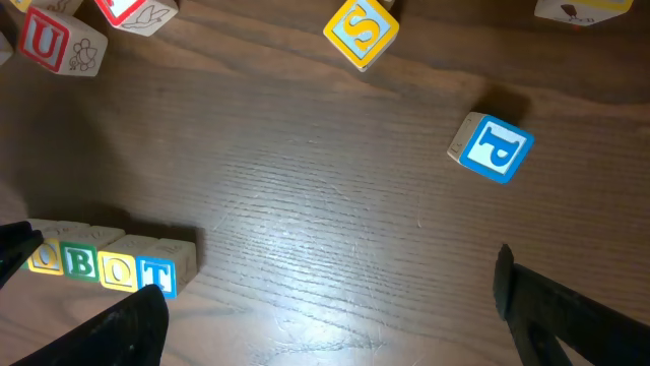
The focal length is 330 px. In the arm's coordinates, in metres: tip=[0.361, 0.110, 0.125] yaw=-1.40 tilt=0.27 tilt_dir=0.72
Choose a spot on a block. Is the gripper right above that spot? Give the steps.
Block: at (491, 146)
Where the gripper would land: (351, 194)
Error right in the image ≈ 0.076 m
Error up in the image ≈ 0.037 m
Image right, in the arm's axes = (cos(yaw), sin(yaw)) = (cos(-1.40), sin(-1.40)) = (0.170, -0.985)
Image up, in the arm's axes = (-sin(yaw), cos(yaw)) = (0.985, 0.170)
Move = error right × image right + error up × image up = 0.076 × (0.170, -0.985) + 0.037 × (0.985, 0.170) = (0.049, -0.069) m
New position = tip + move = (0.361, 0.110) + (0.049, -0.069) = (0.410, 0.041) m
Length of the move = √(0.049² + (-0.069)²) = 0.085 m
Lined up (within 0.02 m)? 0.085 ≥ 0.02, so no
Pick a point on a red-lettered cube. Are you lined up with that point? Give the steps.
Red-lettered cube: at (62, 44)
Where the gripper would land: (351, 194)
Error right in the image ≈ -0.173 m
Error up in the image ≈ 0.094 m
Image right, in the arm's axes = (cos(yaw), sin(yaw)) = (cos(-1.40), sin(-1.40)) = (0.170, -0.985)
Image up, in the arm's axes = (-sin(yaw), cos(yaw)) = (0.985, 0.170)
Move = error right × image right + error up × image up = -0.173 × (0.170, -0.985) + 0.094 × (0.985, 0.170) = (0.063, 0.186) m
New position = tip + move = (0.361, 0.110) + (0.063, 0.186) = (0.424, 0.296) m
Length of the move = √(0.063² + 0.186²) = 0.196 m
Lined up (within 0.02 m)? 0.196 ≥ 0.02, so no
